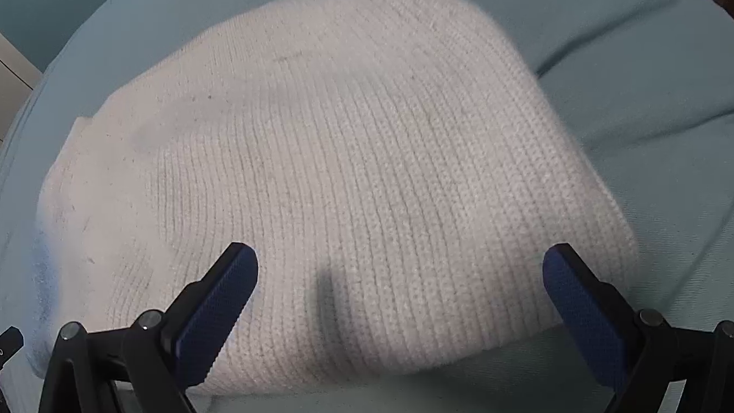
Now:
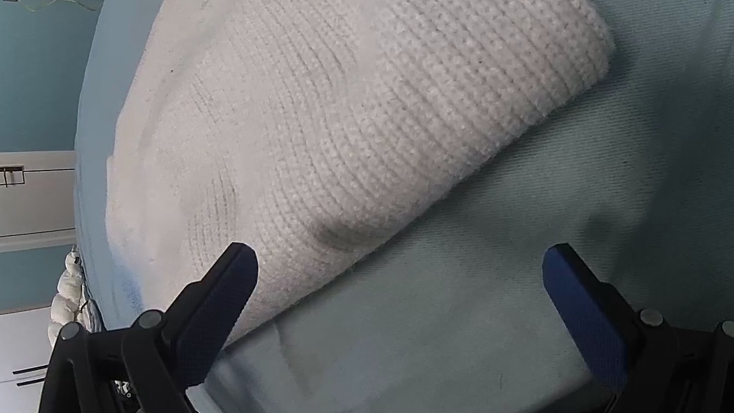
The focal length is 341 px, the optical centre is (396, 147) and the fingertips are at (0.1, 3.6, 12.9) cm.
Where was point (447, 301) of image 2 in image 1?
out of view
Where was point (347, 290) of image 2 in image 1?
[309, 395]
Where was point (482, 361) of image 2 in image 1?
out of view
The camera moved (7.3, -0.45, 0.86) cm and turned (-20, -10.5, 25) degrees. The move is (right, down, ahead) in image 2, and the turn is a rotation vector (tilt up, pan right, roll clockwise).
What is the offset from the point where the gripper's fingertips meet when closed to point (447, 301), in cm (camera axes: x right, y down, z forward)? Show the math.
In image 1: out of view, so can't triangulate
Depth by eye ≈ 19.1 cm
Right of the camera ≈ 3.1 cm
Down from the camera ≈ 9.4 cm
Offset = (right, down, depth) − fingertips = (3.1, 9.4, 19.1) − (0.1, 3.6, 12.9) = (3.0, 5.8, 6.2) cm
Is that point where the fingertips would close? no
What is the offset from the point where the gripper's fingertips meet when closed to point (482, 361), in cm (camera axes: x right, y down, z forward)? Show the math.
In image 1: out of view, so can't triangulate
Depth by eye ≈ 17.7 cm
Right of the camera ≈ 5.3 cm
Down from the camera ≈ 13.3 cm
Offset = (right, down, depth) − fingertips = (5.3, 13.3, 17.7) − (0.1, 3.6, 12.9) = (5.2, 9.7, 4.8) cm
Is that point where the fingertips would close? no
